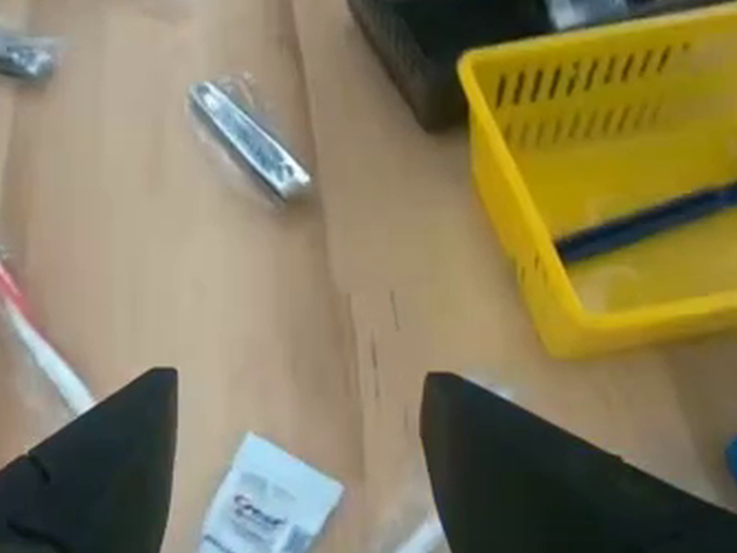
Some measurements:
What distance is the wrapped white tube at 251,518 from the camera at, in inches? around 8.8 in
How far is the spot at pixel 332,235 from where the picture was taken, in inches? around 11.4 in
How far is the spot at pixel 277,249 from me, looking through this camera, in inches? around 11.2 in
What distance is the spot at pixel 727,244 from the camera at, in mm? around 298 mm
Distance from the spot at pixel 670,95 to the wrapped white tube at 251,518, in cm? around 23.2 cm
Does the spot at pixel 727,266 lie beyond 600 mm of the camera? no
